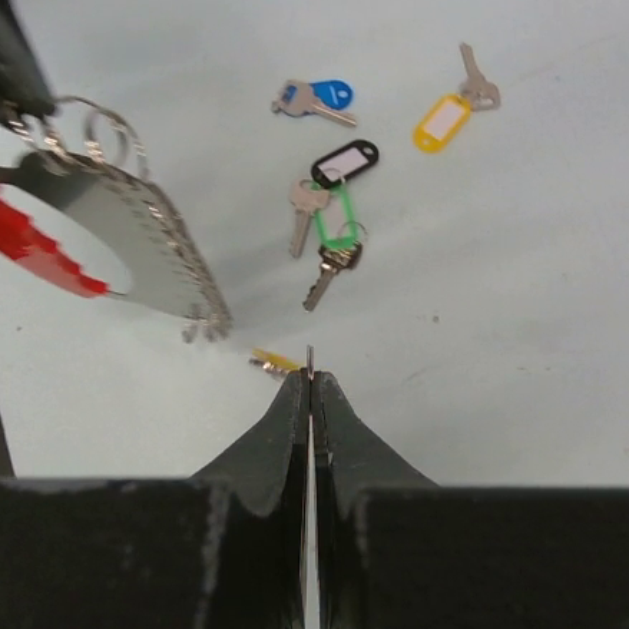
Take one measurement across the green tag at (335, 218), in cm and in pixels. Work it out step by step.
Physical size ~ 2.3 cm
Opposite edges: (315, 225), (352, 214)
Apparent size = sqrt((352 - 315)**2 + (225 - 214)**2) = 39 px
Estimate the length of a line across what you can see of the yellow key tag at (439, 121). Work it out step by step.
Physical size ~ 2.2 cm
Opposite edges: (428, 112), (454, 134)
Apparent size = sqrt((454 - 428)**2 + (134 - 112)**2) = 34 px
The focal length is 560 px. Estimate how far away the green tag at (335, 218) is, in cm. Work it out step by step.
Distance from the camera = focal length * physical size / apparent size = 560 * 2.3 / 39 = 33.0 cm
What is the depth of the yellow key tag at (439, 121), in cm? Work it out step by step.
Distance from the camera = focal length * physical size / apparent size = 560 * 2.2 / 34 = 36.2 cm
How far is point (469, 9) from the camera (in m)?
0.383
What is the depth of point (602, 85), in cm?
37.3
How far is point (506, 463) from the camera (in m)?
0.304
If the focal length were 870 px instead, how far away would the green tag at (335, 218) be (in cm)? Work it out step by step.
Distance from the camera = focal length * physical size / apparent size = 870 * 2.3 / 39 = 51.3 cm
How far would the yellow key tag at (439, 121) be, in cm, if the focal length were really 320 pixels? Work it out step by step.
Distance from the camera = focal length * physical size / apparent size = 320 * 2.2 / 34 = 20.7 cm
